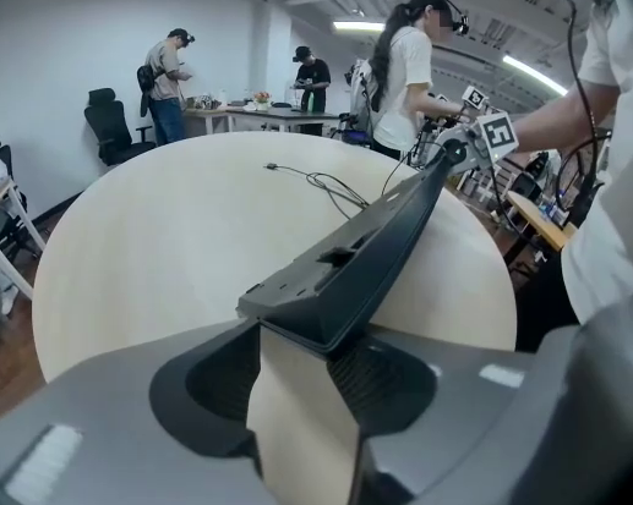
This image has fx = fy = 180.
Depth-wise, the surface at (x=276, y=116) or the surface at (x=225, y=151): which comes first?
the surface at (x=225, y=151)
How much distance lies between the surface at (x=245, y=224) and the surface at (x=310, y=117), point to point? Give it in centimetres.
147.2 cm
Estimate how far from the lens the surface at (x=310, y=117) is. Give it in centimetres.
127.2 cm
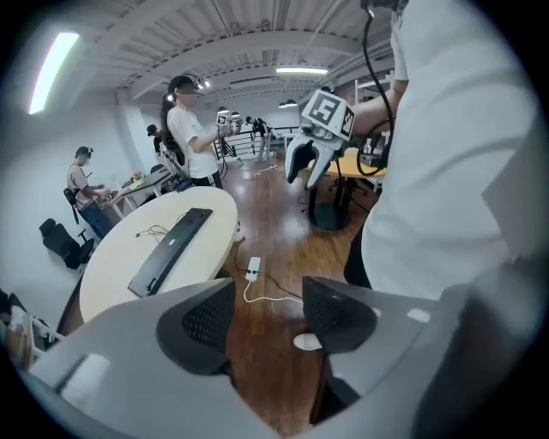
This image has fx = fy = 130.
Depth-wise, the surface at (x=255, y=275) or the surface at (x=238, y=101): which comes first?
the surface at (x=255, y=275)
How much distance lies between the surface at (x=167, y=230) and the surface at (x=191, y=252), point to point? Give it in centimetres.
21.5 cm
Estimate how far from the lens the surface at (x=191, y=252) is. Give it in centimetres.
36.9 cm
